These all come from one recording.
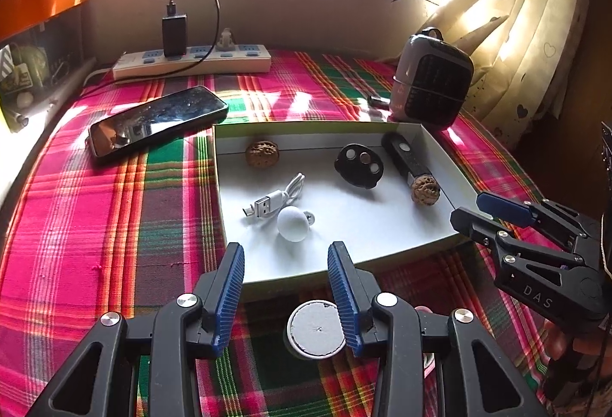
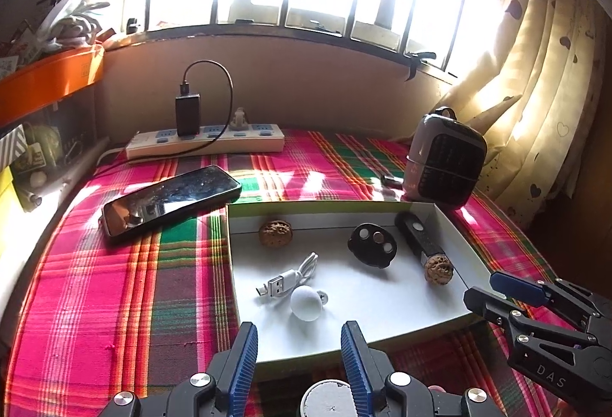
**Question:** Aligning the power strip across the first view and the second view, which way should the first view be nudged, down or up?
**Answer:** down

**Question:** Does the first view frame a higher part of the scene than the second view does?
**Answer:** no

